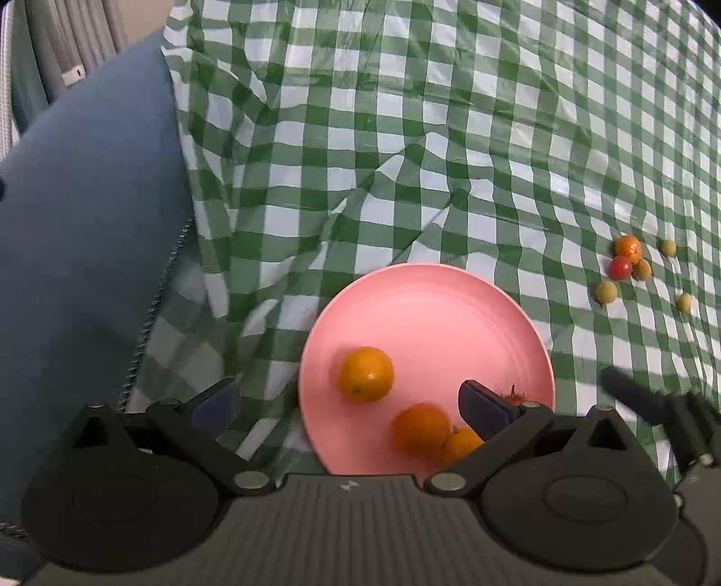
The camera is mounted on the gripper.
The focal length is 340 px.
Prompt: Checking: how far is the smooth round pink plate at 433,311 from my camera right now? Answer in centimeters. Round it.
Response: 27 cm

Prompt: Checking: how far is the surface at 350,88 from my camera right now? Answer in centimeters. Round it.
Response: 35 cm

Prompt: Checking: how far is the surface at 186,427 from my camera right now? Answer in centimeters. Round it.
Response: 8 cm

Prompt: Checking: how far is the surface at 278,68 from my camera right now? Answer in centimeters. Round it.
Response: 32 cm

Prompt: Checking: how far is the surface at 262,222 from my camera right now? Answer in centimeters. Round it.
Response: 30 cm

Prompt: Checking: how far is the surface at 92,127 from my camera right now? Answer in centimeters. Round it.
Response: 16 cm

